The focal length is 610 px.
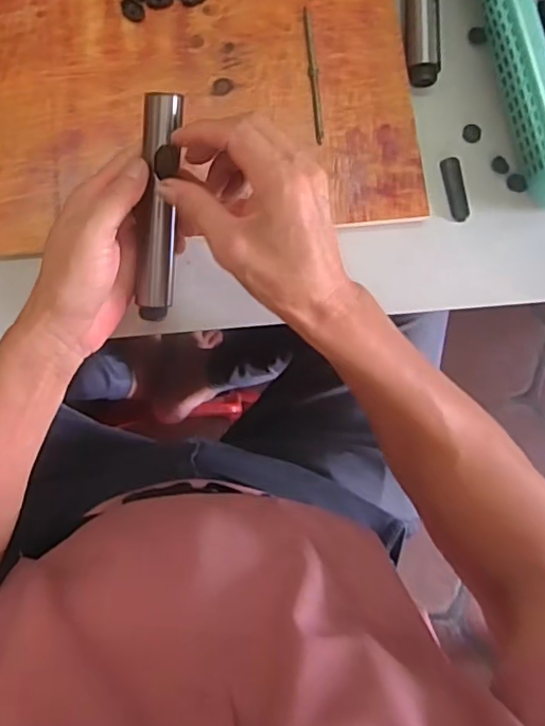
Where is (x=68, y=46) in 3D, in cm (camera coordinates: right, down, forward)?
(-16.2, -25.3, 43.1)

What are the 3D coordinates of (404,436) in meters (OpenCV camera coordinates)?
(0.077, 0.039, 0.410)

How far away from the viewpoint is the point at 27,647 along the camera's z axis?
1.131 feet

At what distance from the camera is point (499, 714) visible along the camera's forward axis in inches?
12.90

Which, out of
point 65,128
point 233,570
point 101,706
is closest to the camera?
point 101,706

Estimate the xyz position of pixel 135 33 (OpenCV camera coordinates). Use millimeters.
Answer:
(-109, -264, 438)

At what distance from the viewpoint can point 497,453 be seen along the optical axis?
41.2 cm

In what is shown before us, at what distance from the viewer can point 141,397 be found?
94.8 centimetres

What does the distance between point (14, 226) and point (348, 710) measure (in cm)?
35.9

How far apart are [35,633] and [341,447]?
34.5cm

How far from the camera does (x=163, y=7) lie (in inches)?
17.30

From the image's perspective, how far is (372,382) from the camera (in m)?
0.39

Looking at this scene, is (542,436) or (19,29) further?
(542,436)

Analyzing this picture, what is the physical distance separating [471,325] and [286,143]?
0.84 meters

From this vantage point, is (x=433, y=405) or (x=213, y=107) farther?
(x=213, y=107)

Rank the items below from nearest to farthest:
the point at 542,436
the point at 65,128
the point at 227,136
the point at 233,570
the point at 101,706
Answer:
the point at 101,706 < the point at 227,136 < the point at 233,570 < the point at 65,128 < the point at 542,436

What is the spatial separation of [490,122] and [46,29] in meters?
0.36

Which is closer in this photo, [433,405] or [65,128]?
[433,405]

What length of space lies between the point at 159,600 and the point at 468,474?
0.636 ft

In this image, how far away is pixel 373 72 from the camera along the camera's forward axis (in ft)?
1.53

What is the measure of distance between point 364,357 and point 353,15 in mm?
288

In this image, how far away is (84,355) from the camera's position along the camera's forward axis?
15.35 inches

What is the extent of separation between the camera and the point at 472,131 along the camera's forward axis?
0.49 meters
